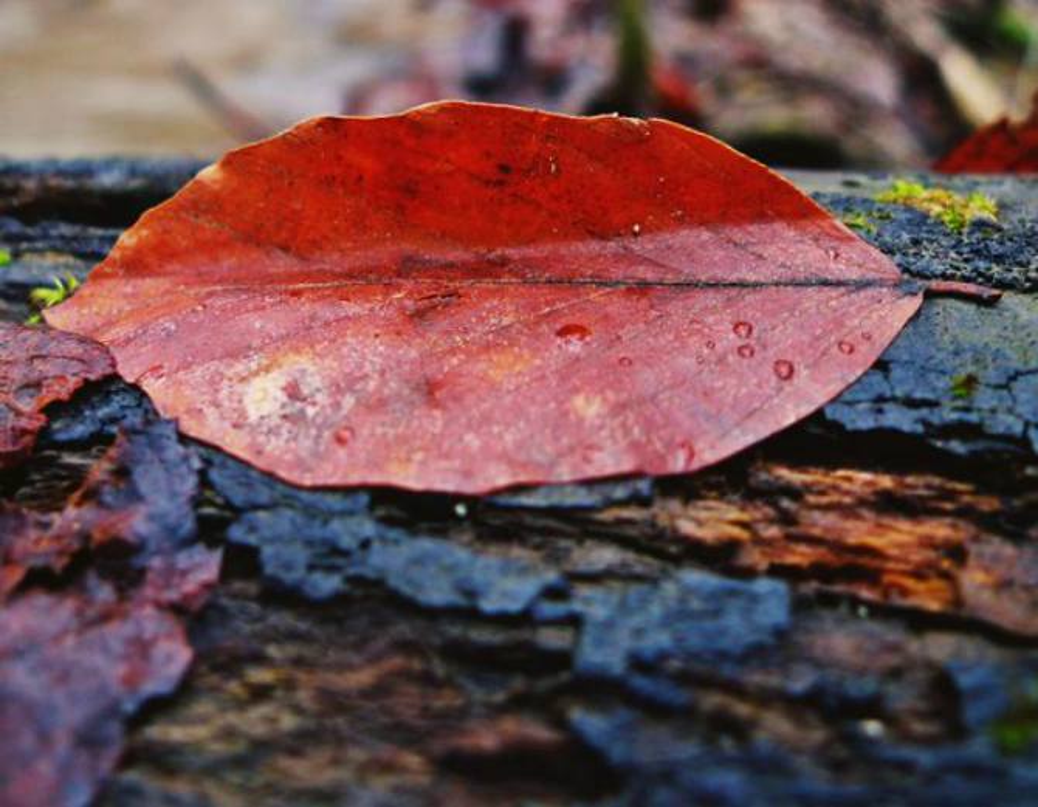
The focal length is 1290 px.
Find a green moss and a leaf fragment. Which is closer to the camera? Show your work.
Green moss: pixel (942, 203), depth ≈ 14.9 cm
Leaf fragment: pixel (485, 301), depth ≈ 12.7 cm
Depths: 12.7 < 14.9
Answer: leaf fragment
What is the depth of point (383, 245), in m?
0.131
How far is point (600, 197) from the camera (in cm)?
13.0
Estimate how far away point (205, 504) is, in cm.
11.6
